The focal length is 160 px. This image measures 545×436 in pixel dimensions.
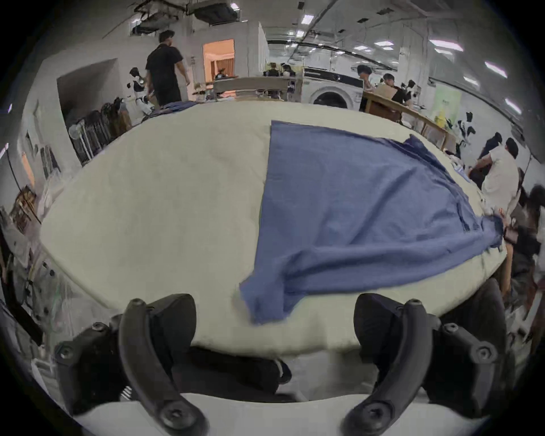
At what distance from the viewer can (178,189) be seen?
0.215m

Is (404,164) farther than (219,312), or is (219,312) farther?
(404,164)

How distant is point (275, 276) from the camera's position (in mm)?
143

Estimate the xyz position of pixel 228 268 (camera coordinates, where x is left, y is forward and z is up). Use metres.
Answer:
(0.042, 0.144, -0.047)

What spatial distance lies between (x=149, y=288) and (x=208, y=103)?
1081mm

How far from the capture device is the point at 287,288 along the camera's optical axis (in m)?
0.140

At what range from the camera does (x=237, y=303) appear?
0.124 meters

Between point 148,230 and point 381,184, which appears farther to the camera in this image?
point 381,184

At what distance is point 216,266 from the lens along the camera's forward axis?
5.69 inches

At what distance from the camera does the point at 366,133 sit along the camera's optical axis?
46.6 cm

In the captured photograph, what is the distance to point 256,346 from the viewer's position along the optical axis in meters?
0.104

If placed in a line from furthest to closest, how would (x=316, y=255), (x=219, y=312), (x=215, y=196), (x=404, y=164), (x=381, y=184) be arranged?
(x=404, y=164), (x=381, y=184), (x=215, y=196), (x=316, y=255), (x=219, y=312)

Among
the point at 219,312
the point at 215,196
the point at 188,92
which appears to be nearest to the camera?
the point at 219,312

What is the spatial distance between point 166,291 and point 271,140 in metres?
0.325

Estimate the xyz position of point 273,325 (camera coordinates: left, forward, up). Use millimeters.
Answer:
(-1, 116, -90)

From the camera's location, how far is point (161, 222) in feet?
0.570

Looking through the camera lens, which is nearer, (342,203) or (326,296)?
(326,296)

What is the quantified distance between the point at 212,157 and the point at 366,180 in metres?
0.282

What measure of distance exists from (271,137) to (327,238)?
264 millimetres

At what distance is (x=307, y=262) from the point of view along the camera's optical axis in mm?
152

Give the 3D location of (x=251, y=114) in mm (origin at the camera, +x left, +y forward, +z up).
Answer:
(82, 523, 391)

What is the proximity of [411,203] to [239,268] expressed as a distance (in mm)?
301

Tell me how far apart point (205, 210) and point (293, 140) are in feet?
0.797
